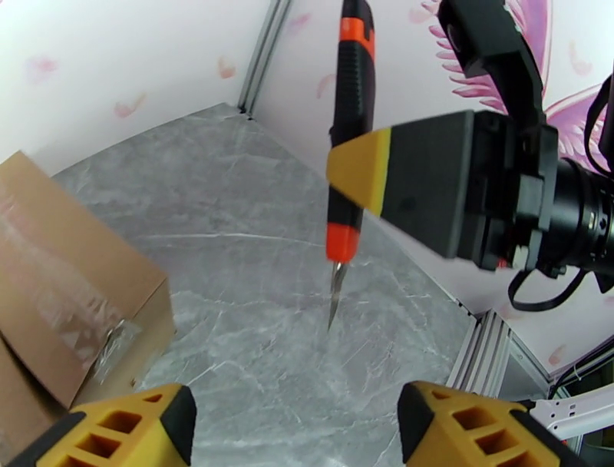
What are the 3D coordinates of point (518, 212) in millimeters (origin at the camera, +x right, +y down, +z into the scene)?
(82, -10, 100)

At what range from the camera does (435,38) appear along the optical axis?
43.1 cm

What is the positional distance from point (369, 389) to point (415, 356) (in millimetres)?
105

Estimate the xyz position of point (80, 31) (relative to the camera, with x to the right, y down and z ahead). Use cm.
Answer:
(-30.1, -28.5, 27.9)

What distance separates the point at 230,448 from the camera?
0.303 metres

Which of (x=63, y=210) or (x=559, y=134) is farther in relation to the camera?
(x=559, y=134)

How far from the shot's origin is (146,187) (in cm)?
46.9

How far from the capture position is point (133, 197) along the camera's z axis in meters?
0.450

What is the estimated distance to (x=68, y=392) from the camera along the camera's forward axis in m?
0.151

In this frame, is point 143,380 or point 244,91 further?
point 244,91

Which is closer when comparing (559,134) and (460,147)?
(460,147)

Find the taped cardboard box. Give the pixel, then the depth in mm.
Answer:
(54, 285), 178 mm

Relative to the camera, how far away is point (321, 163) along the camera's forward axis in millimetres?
697

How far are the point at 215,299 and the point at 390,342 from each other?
266mm

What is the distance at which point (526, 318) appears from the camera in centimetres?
55.5

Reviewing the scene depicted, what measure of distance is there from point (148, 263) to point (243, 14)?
1.756 feet

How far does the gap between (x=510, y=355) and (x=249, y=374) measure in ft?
1.792

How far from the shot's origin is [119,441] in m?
0.053
